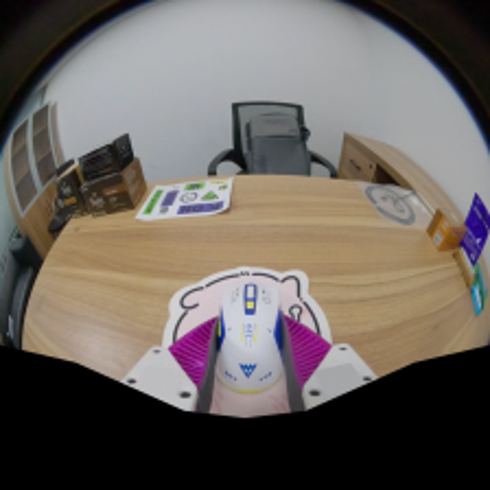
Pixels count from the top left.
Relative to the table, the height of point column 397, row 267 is 0.0 cm.
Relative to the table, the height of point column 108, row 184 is 7.8 cm.
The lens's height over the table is 20.9 cm.
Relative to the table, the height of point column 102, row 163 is 13.1 cm.
